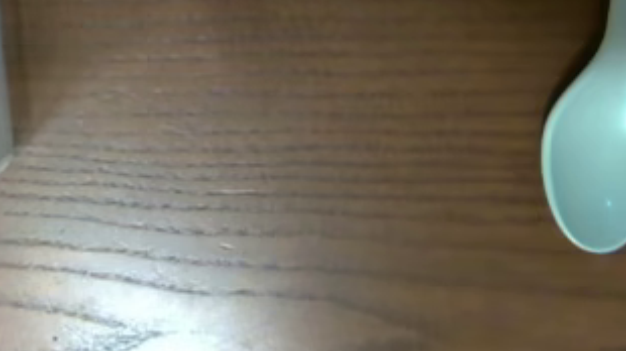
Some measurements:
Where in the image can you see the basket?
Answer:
Not in this picture.
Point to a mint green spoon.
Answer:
(610, 156)
